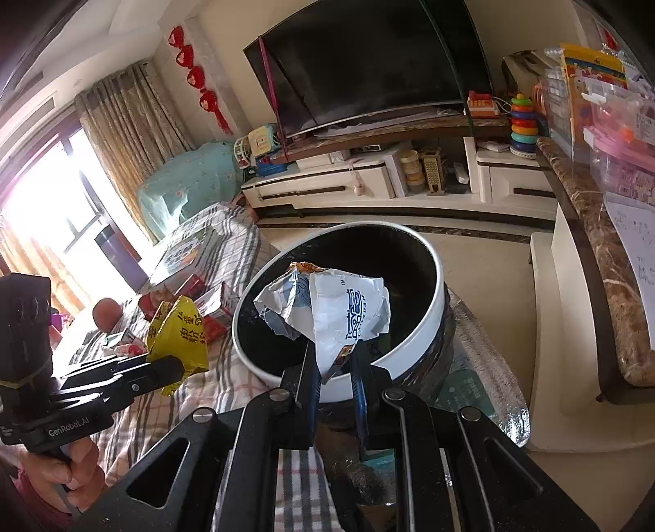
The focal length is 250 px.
(1) The surface at (311, 424) — depth? Use a full sentence.
Solution: The camera depth at the surface at (311, 424) is 68 mm.
(2) Find the depth of the surface at (521, 273). Use a full sentence.
Solution: The z-distance from the camera to the surface at (521, 273) is 693 mm.
(3) How far do you reckon the surface at (311, 424) is from the surface at (362, 379)? Use a full sentence.
Solution: Measured in 3D, the distance from the surface at (311, 424) to the surface at (362, 379) is 26 mm.
(4) I want to know how far the surface at (252, 190) is from the camera. Use a full sentence.
Solution: Relative to the camera, the surface at (252, 190) sits at a depth of 1635 mm.
(5) Camera distance of the surface at (362, 379)? Use a full sentence.
Solution: The z-distance from the camera to the surface at (362, 379) is 85 mm.
(6) Work out how far the surface at (176, 123) is from the camera's viewpoint. Use a full sentence.
Solution: The surface at (176, 123) sits 1897 mm from the camera.
(7) How far are the surface at (334, 219) and the surface at (521, 273) from each other? Use a full sentence.
Solution: Between the surface at (334, 219) and the surface at (521, 273), the distance is 1012 mm.
(8) Please compute the straight-line distance between the surface at (395, 257) and the surface at (252, 190). Use a full sentence.
Solution: The vector from the surface at (395, 257) to the surface at (252, 190) has a length of 1611 mm.
